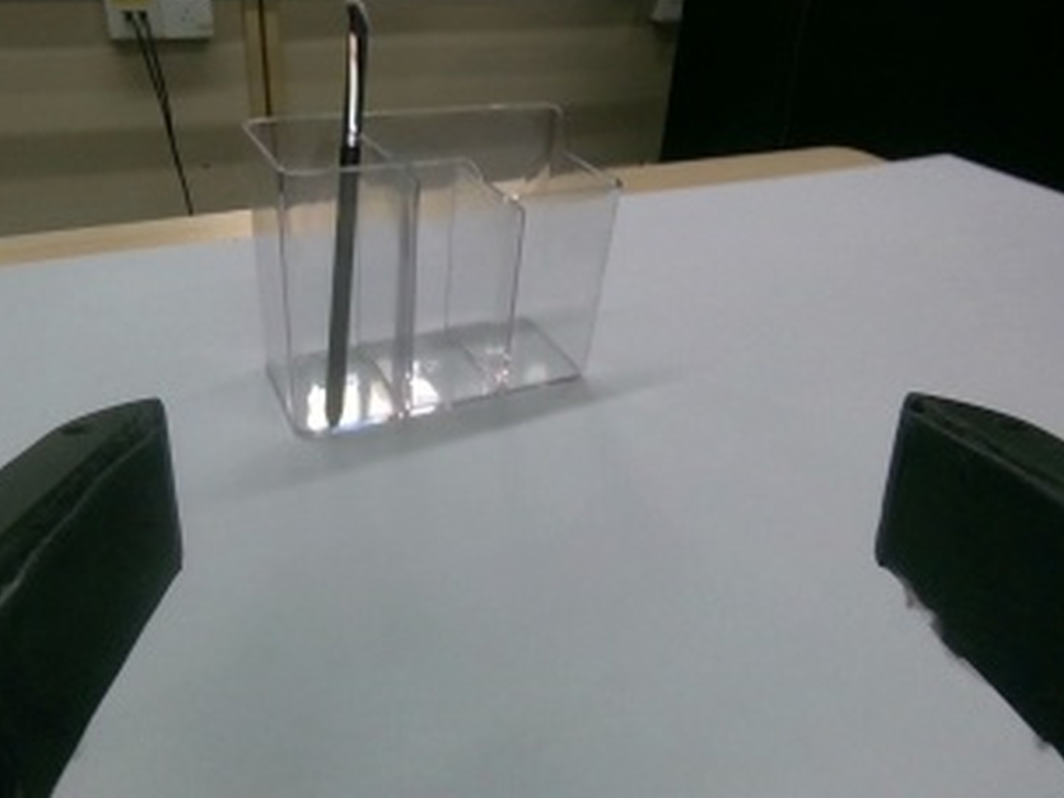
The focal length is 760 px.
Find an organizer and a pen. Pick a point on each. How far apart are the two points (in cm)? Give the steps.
Organizer: at (484, 218), depth ≈ 26.0 cm
Pen: at (351, 141), depth ≈ 27.4 cm
Difference in the image plane ≈ 5.6 cm
Depth difference = 27.4 − 26.0 = 1.4 cm
Straight-line distance = √(difference in the image plane² + depth difference²) = √(5.6² + 1.4²) = 5.8 cm
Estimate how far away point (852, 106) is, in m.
1.343
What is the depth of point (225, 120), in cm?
143.5
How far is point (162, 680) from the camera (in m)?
0.197
